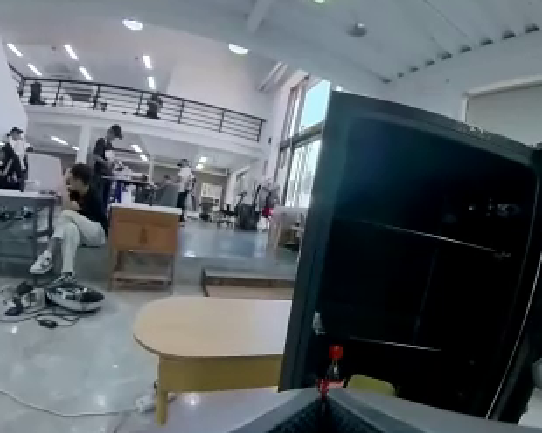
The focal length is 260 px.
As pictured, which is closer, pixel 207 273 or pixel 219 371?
pixel 219 371

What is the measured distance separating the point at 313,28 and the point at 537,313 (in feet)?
10.15

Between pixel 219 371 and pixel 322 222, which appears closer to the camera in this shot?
pixel 322 222

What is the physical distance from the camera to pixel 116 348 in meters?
1.37

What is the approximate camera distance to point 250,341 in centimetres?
80.5

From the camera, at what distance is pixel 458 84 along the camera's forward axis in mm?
2132

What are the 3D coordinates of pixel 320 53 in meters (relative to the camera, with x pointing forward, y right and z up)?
(2.800, 0.491, 1.871)

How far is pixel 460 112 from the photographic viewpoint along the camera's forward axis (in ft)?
7.03

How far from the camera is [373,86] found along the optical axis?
9.949 feet

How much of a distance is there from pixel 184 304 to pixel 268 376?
0.49 meters

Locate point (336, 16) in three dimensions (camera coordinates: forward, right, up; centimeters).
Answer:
(223.6, 53.2, 194.0)

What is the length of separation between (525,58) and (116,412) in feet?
11.70

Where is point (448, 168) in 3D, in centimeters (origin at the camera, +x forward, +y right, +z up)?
(37.9, 28.9, 9.0)

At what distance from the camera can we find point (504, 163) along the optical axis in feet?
1.01

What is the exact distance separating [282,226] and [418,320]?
3660mm

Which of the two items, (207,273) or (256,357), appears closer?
(256,357)

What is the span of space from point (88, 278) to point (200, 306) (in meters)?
2.05

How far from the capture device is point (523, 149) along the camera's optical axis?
0.29 metres

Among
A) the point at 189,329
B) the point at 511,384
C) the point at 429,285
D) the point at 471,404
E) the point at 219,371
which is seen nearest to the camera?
the point at 511,384

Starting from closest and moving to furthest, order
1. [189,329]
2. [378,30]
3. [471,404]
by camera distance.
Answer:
1. [471,404]
2. [189,329]
3. [378,30]

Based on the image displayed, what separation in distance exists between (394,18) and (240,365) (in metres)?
2.87

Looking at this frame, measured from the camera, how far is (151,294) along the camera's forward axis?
2364 millimetres

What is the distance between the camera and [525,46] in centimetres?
145.7
